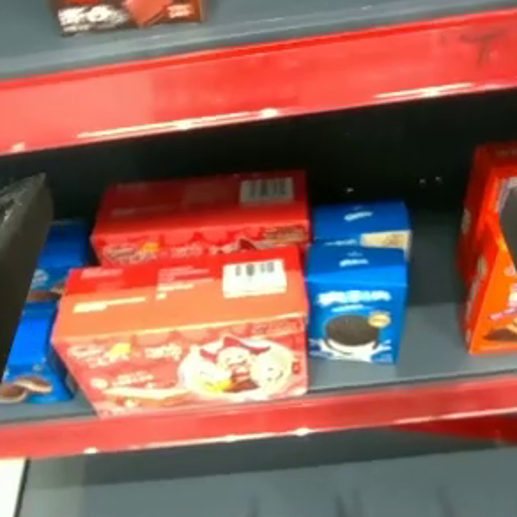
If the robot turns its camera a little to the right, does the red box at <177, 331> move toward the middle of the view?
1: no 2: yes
1

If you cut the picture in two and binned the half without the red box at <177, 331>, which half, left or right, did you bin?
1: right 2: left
1

